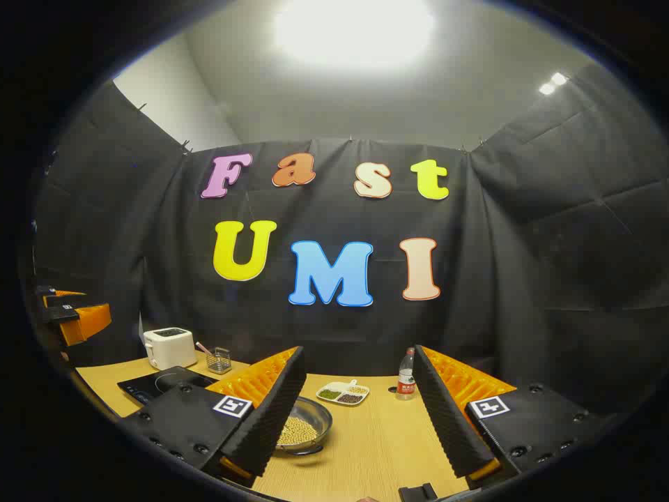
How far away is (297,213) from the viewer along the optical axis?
1.054 m

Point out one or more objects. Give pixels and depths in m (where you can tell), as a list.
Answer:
- pot (302,424)
- white toaster (168,347)
- cooktop (158,383)
- bottle (406,383): 0.566 m
- wire basket (217,360)

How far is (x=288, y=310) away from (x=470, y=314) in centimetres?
80.3

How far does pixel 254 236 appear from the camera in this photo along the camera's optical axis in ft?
3.400

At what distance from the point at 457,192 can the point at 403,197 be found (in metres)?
0.315

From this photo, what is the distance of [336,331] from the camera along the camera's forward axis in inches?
34.83

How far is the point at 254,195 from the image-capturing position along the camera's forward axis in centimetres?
110.8

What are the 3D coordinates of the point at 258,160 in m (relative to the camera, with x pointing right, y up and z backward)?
(-0.470, 0.605, -1.187)

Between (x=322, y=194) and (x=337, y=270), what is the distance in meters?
0.438

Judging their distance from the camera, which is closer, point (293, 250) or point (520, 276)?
point (520, 276)

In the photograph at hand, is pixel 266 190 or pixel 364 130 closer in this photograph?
pixel 266 190

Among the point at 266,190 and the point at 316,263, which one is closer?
the point at 316,263

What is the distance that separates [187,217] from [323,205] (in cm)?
79.6

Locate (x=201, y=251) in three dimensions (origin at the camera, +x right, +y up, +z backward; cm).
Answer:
(-69.9, 0.3, -102.1)

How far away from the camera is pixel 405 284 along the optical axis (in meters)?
0.915

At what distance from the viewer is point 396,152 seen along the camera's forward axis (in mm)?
1141

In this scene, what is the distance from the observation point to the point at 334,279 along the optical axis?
0.942 meters

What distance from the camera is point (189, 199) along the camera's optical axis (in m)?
1.111
